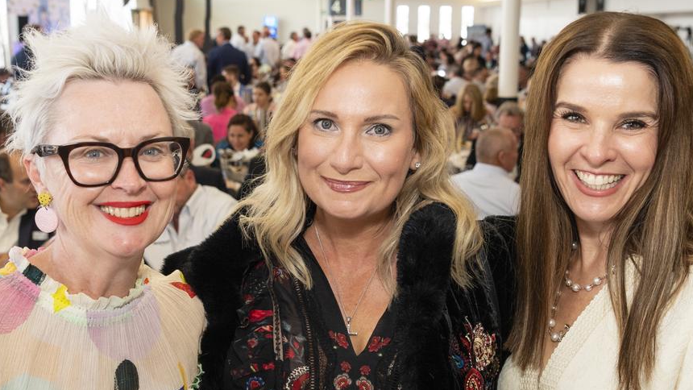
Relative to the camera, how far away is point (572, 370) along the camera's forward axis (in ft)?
5.14

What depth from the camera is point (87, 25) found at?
54.0 inches

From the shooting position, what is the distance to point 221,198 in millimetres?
4267

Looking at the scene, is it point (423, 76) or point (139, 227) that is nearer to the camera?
point (139, 227)

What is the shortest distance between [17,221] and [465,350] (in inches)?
124

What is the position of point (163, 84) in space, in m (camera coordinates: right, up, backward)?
(-0.34, 0.21, -1.41)

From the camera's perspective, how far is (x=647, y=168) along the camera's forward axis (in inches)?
59.3

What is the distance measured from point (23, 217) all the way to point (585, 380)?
330 centimetres

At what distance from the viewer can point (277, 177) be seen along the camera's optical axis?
1.87 m

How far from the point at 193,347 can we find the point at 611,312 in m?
0.86

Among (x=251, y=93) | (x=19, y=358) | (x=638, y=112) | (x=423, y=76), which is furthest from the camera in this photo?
(x=251, y=93)

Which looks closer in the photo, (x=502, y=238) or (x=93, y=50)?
(x=93, y=50)

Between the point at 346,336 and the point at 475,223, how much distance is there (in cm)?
39

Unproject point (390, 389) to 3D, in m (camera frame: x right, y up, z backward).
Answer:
(0.09, -0.41, -1.61)

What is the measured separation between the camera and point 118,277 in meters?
1.44

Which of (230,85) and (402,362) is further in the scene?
(230,85)

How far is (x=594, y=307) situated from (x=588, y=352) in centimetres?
10

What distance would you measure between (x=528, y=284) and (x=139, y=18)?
2305cm

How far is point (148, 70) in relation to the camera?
1.38 meters

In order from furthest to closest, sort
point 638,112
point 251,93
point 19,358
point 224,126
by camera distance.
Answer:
point 251,93 → point 224,126 → point 638,112 → point 19,358

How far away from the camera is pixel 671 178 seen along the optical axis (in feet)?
4.90

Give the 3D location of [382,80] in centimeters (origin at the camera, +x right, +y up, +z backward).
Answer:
(8, 26, -169)

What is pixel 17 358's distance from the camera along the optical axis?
1246mm
